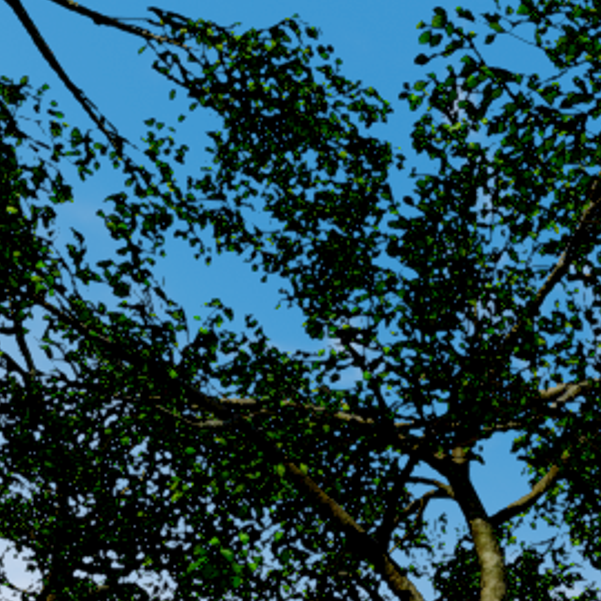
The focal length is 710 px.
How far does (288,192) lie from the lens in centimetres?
1583

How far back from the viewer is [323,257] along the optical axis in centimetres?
1668

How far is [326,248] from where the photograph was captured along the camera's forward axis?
16.0 metres

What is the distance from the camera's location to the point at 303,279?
53.5 feet

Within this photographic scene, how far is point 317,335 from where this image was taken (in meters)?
14.0

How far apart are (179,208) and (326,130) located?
3191 mm

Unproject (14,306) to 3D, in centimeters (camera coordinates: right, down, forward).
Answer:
(-477, 30, 1406)

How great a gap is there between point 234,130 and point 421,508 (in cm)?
1033

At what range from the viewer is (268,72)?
13886 millimetres

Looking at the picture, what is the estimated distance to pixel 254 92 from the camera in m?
13.8

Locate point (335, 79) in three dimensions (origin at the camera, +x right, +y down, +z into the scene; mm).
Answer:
(733, -3319, 12304)

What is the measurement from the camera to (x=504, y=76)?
12.9 metres

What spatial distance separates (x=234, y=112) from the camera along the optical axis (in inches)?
552

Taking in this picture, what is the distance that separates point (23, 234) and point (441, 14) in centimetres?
765

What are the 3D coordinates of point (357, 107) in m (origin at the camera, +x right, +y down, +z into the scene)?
(1.10, -2.98, 12.53)
